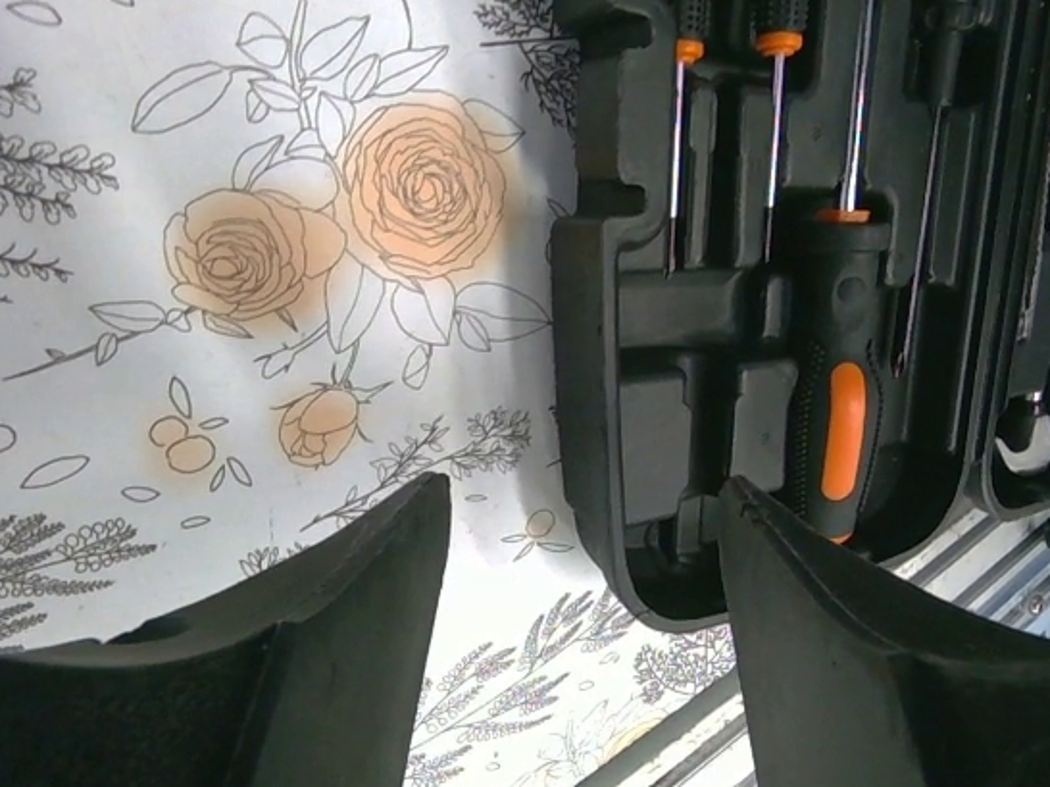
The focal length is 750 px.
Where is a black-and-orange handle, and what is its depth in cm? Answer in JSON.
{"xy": [835, 408], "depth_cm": 20.5}
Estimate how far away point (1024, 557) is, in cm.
35.1
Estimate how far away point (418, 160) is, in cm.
16.3
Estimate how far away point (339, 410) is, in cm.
16.6
